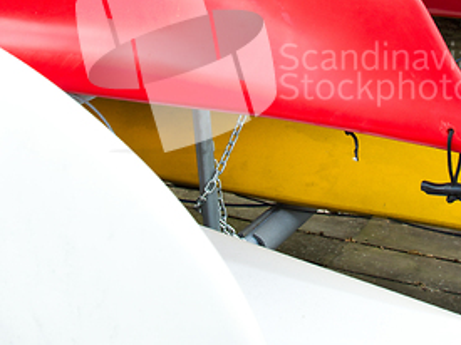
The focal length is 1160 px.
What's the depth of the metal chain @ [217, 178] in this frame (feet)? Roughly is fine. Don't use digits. Nine feet.
